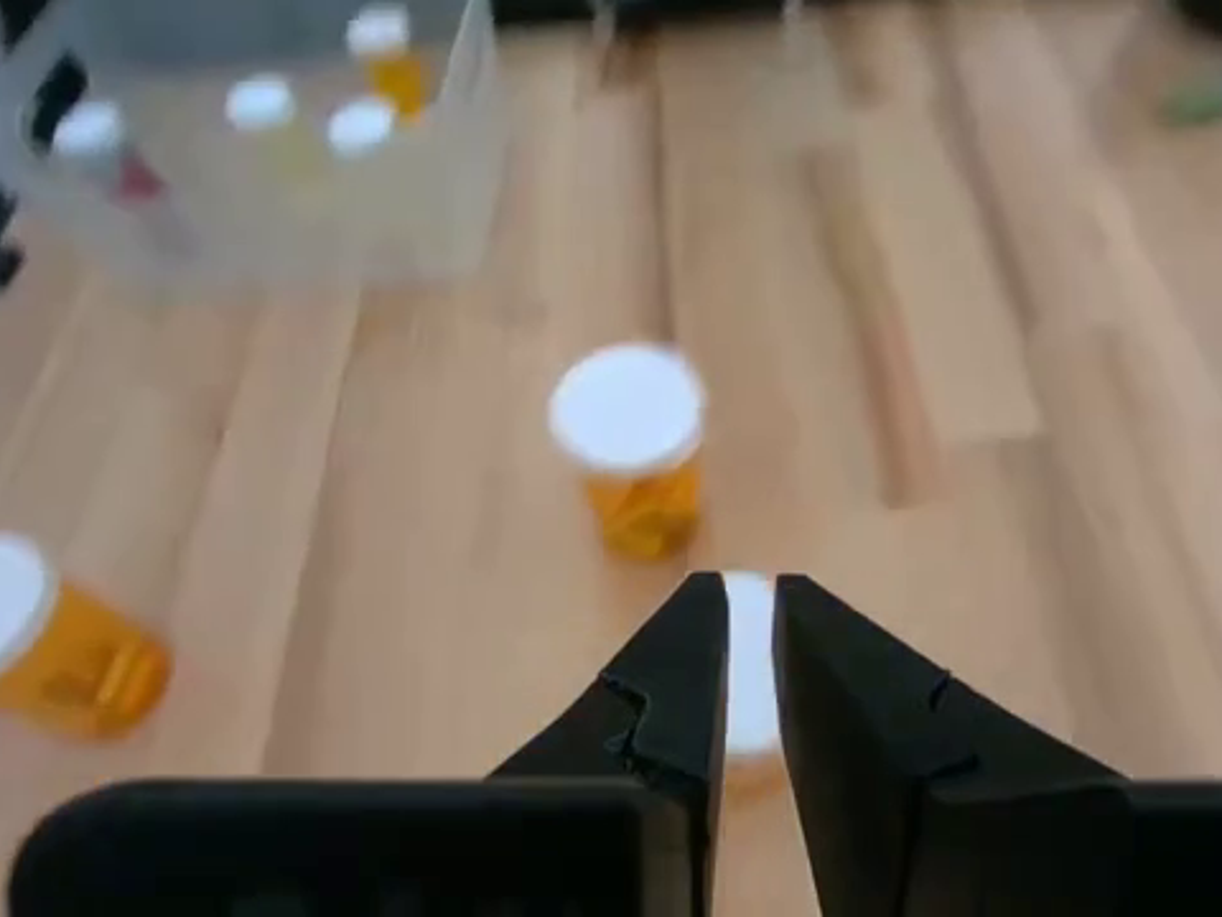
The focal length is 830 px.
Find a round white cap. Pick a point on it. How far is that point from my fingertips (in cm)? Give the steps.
Where the fingertips would meet: at (761, 603), depth ≈ 10.9 cm
Round white cap: at (258, 98), depth ≈ 35.0 cm
Ahead = object depth − fingertip depth = 35.0 − 10.9 = 24.1 cm
Right of the fingertips ≈ -19.1 cm
Down from the fingertips ≈ -17.5 cm
Distance = √(ahead² + right² + down²) = √(24.1² + (-19.1)² + (-17.5)²) = 35.4 cm
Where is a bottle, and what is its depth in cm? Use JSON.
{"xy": [383, 64], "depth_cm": 37.1}
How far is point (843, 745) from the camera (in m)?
0.076
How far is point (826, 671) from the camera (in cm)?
8.0
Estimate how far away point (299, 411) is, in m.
0.340
